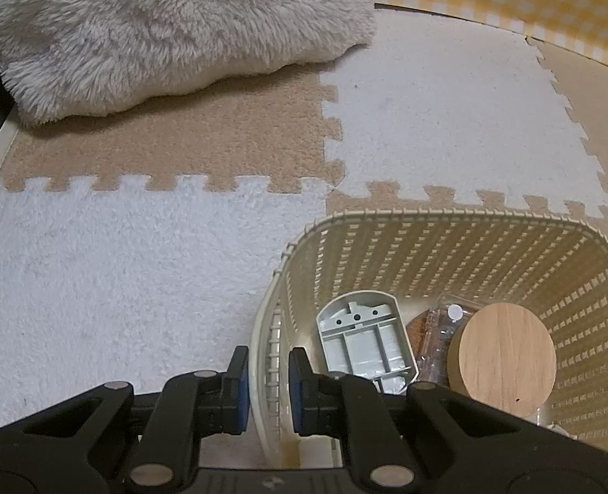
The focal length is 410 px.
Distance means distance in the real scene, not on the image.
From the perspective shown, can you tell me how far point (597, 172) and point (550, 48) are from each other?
9.08 inches

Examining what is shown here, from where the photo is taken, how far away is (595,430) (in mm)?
175

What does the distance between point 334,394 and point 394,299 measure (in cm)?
13.7

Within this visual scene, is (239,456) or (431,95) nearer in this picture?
(239,456)

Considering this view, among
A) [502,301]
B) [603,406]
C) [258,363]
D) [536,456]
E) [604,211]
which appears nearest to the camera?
[536,456]

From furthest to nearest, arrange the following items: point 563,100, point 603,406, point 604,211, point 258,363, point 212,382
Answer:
point 563,100 > point 604,211 > point 603,406 > point 258,363 > point 212,382

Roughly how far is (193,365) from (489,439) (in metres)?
0.198

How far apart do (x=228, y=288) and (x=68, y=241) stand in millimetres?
129

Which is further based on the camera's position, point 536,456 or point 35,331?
point 35,331

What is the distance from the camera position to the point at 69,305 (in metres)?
0.242

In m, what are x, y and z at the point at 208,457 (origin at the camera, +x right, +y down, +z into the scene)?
(-0.053, 0.120, 0.205)

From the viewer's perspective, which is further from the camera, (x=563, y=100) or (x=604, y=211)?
(x=563, y=100)

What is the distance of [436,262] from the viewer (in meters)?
0.204

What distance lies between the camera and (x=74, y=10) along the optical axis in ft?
0.733

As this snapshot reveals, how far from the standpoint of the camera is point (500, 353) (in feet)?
0.660

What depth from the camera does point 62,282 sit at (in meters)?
0.250

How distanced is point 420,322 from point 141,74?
0.275 metres

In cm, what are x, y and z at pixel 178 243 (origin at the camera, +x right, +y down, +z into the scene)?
(-8.6, -0.2, 27.1)

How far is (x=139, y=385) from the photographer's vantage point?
8.77 inches

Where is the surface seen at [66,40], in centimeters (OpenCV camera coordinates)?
(-17.5, -15.9, 24.1)

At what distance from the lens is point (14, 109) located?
0.331 meters

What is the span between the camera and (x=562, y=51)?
450mm

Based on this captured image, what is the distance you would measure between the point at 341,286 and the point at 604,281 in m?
0.156
